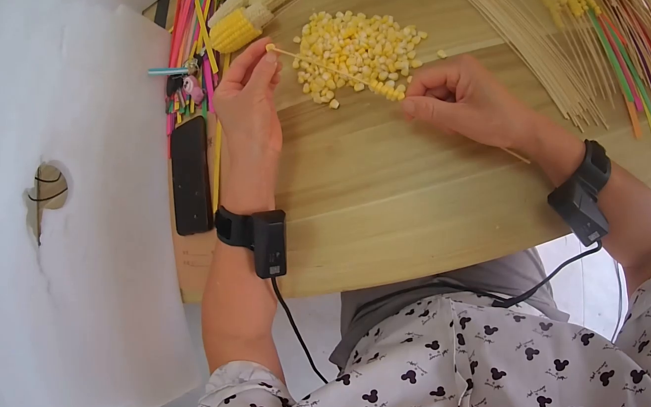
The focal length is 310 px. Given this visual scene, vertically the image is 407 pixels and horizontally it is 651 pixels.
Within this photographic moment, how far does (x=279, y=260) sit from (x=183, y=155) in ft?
0.759

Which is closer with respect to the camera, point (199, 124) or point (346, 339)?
point (199, 124)

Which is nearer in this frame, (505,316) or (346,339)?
(505,316)

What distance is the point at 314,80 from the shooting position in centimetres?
34.7

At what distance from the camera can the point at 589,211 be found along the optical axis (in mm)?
181

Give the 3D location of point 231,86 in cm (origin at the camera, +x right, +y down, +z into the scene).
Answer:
(-10.4, -12.4, 30.1)

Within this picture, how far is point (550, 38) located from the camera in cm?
25.0

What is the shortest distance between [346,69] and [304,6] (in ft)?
0.461

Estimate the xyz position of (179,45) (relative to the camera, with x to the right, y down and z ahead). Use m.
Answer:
(-0.253, -0.259, 0.421)

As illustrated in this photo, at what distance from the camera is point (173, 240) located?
41.1 centimetres

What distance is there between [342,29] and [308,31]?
0.053 m

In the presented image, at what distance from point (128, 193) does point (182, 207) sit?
84 millimetres

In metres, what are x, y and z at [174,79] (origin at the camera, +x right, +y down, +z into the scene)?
(-0.237, -0.186, 0.401)

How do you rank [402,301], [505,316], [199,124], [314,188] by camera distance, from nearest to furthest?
[505,316], [314,188], [199,124], [402,301]

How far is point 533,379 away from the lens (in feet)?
0.590

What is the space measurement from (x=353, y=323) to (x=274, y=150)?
32.5 cm

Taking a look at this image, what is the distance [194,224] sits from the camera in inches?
15.44

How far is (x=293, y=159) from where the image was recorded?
14.39 inches

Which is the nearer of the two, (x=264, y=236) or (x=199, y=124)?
(x=264, y=236)

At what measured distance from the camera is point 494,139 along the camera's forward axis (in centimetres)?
22.4

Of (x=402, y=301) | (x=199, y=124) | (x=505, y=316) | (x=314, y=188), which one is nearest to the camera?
(x=505, y=316)

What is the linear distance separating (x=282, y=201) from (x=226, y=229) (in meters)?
0.087

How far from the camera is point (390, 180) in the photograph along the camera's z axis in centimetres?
32.2
